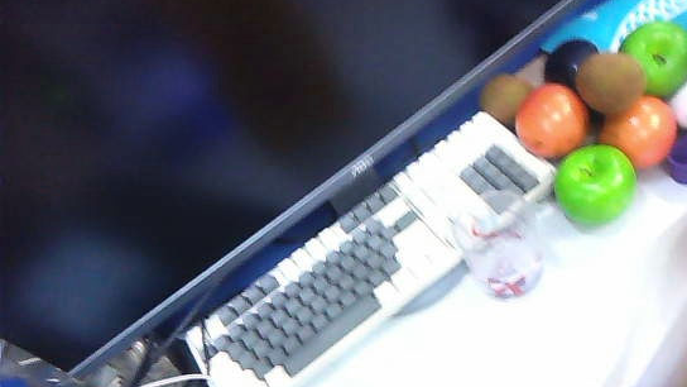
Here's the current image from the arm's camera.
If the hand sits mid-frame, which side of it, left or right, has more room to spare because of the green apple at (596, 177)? left
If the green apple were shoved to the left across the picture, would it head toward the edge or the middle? the middle
